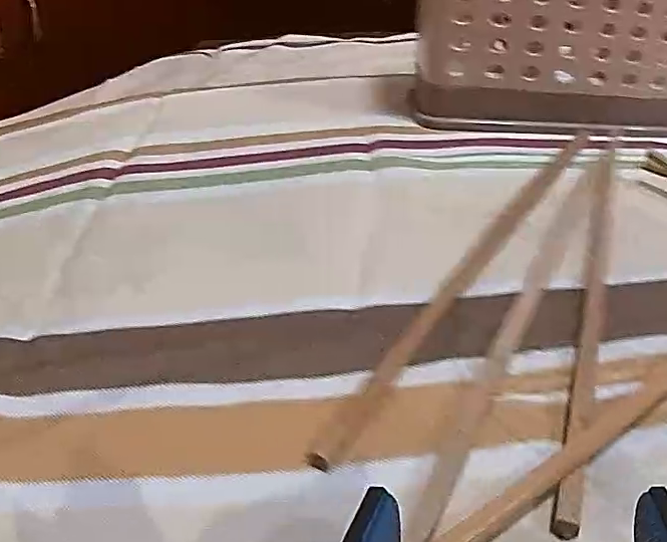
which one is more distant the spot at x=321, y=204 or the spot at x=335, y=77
spot at x=335, y=77
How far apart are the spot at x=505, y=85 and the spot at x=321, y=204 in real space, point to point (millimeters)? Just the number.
124
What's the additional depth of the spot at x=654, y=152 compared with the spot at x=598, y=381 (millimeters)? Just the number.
117
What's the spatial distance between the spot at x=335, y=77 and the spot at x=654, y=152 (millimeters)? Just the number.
213
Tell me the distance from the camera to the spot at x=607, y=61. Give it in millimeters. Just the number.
290
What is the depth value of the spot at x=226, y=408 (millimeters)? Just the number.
168
